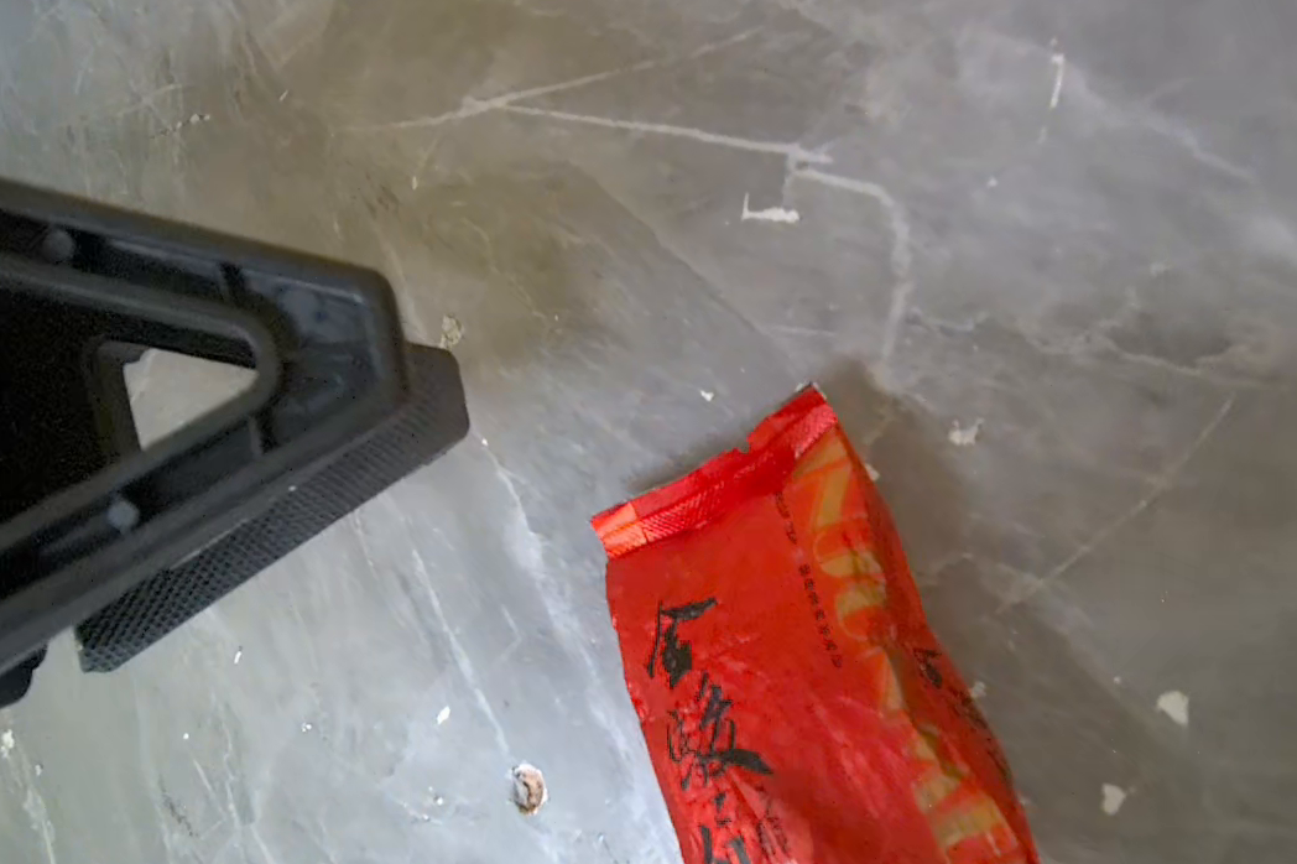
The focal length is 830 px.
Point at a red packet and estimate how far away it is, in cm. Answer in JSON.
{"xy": [847, 816], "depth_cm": 13.2}
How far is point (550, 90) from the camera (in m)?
0.20
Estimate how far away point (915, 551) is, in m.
0.16
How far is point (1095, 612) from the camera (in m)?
0.15
